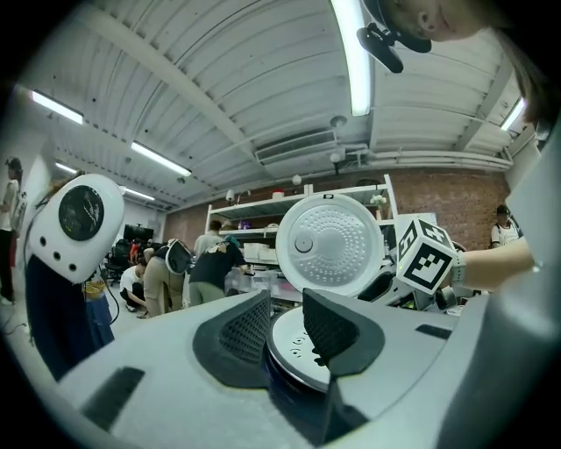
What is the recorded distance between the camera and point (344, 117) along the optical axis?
1.119 metres

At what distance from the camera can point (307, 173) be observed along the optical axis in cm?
231.1

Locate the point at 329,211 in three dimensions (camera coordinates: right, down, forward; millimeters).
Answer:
(112, -32, 333)

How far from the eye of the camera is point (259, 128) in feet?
5.624

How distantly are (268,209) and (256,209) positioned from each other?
202 mm

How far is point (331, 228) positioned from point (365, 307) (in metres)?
0.265

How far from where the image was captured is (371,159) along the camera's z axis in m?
1.721

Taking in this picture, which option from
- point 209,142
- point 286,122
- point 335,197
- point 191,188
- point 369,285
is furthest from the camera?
point 191,188

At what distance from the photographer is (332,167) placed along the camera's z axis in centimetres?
210.6

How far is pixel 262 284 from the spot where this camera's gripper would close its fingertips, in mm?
1628

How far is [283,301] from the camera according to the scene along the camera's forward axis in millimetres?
1561

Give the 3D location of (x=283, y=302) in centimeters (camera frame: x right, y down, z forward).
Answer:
(-3.0, 100.4, 156.2)

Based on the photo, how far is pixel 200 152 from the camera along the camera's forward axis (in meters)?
2.068

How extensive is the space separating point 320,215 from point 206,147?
8.610 ft

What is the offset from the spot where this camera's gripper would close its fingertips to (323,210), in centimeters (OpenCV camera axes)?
(9.1, -8.8, 22.6)

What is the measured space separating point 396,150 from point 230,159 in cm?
317.9

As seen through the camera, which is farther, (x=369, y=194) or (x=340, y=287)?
(x=369, y=194)

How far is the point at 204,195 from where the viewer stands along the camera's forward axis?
11.751ft

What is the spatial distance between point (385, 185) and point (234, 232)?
7.035 feet

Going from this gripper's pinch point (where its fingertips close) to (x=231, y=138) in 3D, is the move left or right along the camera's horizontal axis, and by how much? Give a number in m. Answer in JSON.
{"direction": "left", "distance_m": 0.784}

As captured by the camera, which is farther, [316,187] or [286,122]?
[316,187]

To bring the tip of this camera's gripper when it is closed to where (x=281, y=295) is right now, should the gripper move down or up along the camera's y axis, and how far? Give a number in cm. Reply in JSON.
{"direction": "down", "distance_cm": 78.6}

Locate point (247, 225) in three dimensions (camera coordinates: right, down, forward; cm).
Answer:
(-63.5, 2.8, 215.3)

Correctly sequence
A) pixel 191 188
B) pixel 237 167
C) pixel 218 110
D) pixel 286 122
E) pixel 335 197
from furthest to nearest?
1. pixel 191 188
2. pixel 237 167
3. pixel 286 122
4. pixel 218 110
5. pixel 335 197

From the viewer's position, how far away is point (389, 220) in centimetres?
119.1

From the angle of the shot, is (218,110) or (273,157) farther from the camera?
(273,157)

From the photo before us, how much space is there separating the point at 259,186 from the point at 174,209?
386.9cm
